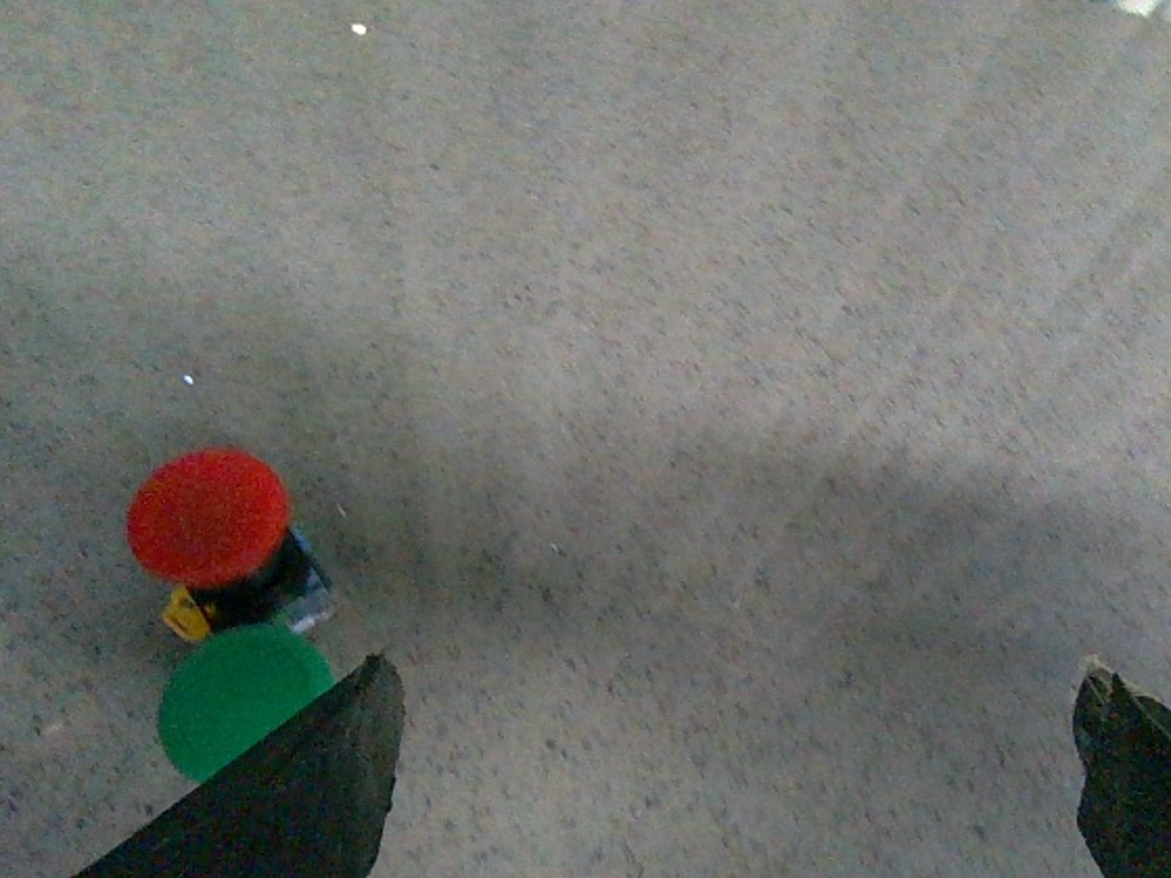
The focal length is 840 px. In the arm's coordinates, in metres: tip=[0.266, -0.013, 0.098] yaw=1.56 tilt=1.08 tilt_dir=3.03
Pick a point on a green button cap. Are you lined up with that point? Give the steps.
Green button cap: pixel (235, 692)
Spot straight below the gripper: (569, 868)
Offset right in the image: about -0.080 m
Offset up in the image: about 0.022 m
Image right, in the arm's axes = (cos(yaw), sin(yaw)) = (cos(1.56), sin(1.56)) = (0.011, 1.000)
Image up, in the arm's axes = (-sin(yaw), cos(yaw)) = (-1.000, 0.011)
Move = offset right * image right + offset up * image up = -0.080 * (0.011, 1.000) + 0.022 * (-1.000, 0.011) = (-0.023, -0.080) m
Target = tip + move = (0.266, -0.013) + (-0.023, -0.080) = (0.243, -0.093) m
Distance to move = sqrt((-0.023)^2 + (-0.080)^2) = 0.083 m
Lined up (within 0.02 m)? 0.083 >= 0.02, so no
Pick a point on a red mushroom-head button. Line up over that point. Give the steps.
Red mushroom-head button: pixel (210, 519)
Spot straight below the gripper: (569, 868)
Offset right in the image: about -0.093 m
Offset up in the image: about 0.059 m
Image right, in the arm's axes = (cos(yaw), sin(yaw)) = (cos(1.56), sin(1.56)) = (0.011, 1.000)
Image up, in the arm's axes = (-sin(yaw), cos(yaw)) = (-1.000, 0.011)
Move = offset right * image right + offset up * image up = -0.093 * (0.011, 1.000) + 0.059 * (-1.000, 0.011) = (-0.060, -0.092) m
Target = tip + move = (0.266, -0.013) + (-0.060, -0.092) = (0.206, -0.105) m
Distance to move = sqrt((-0.060)^2 + (-0.092)^2) = 0.110 m
Lined up before moving (within 0.02 m)? 0.110 >= 0.02, so no
